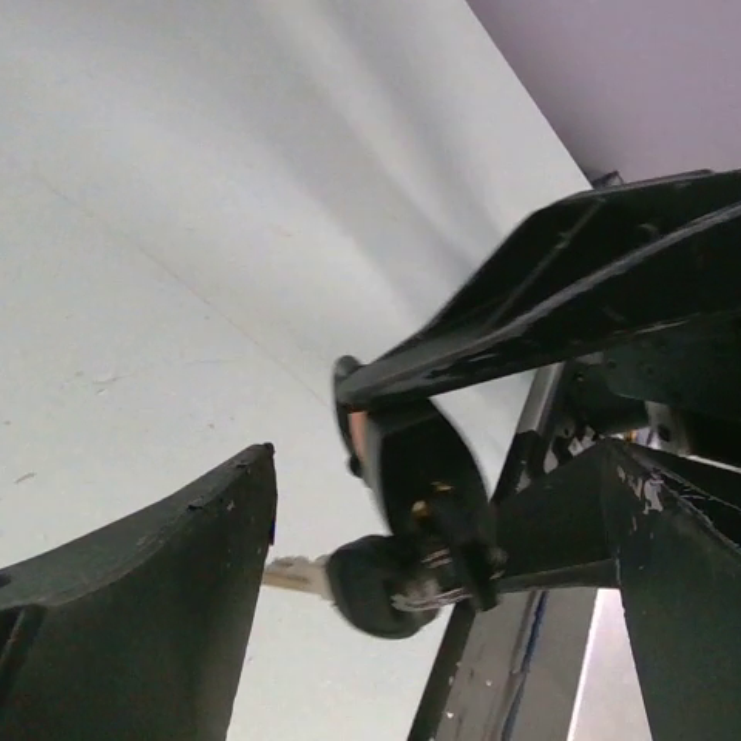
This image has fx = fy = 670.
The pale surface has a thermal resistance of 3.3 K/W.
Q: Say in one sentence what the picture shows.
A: The picture shows black robotic gripper parts around a small, blurry key-like object above a pale surface.
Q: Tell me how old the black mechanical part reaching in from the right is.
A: Can't tell from the photo.
Q: Is the gripper more to the left than the black-headed key at pixel (385, 584) is? Write 1 for yes and 0 for no.
A: 0
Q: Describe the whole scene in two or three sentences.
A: Dark gripper fingers frame the lower left and right of a close-up view over a pale, lightly marked surface. Between them is a blurry, black-headed object that looks like a key, with a black mechanical part reaching in from the right. A metal rail runs along the edge of the surface, and a purplish area is visible in the top right corner.
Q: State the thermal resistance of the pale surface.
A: 3.3 K/W
